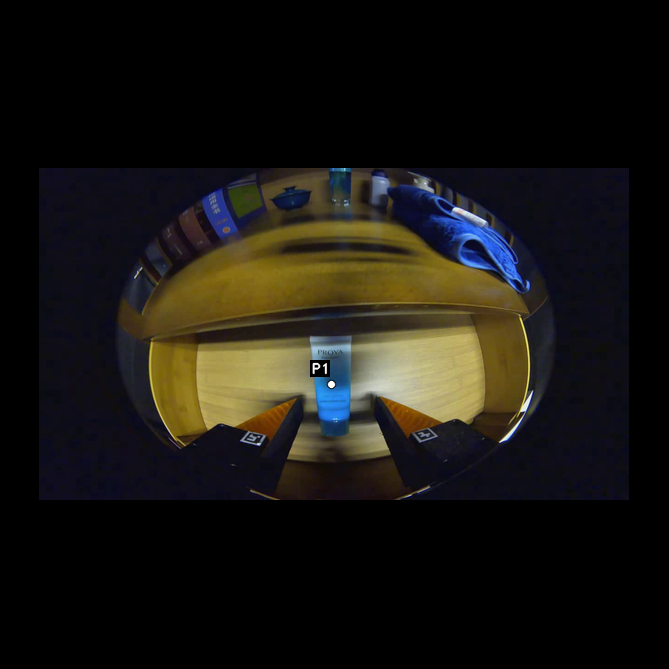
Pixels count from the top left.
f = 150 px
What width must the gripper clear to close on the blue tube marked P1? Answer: About 33 mm
